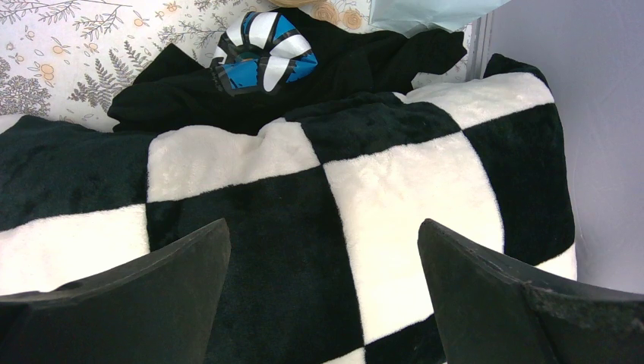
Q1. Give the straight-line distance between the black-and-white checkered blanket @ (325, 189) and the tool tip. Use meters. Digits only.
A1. 0.122

